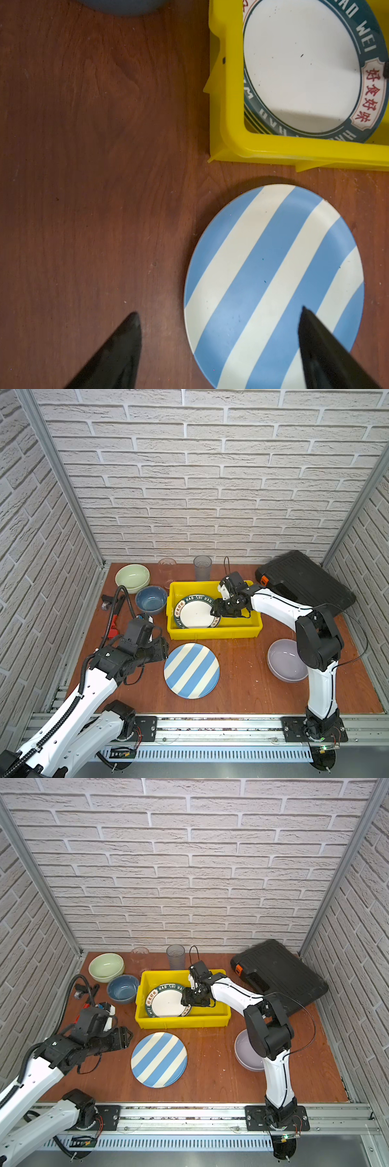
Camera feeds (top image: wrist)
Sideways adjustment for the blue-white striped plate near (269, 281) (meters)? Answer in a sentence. Compared with the fingertips, the blue-white striped plate near (269, 281) sits off to the side by 0.053 m right.
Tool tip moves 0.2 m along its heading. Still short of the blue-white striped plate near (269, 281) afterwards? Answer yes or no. no
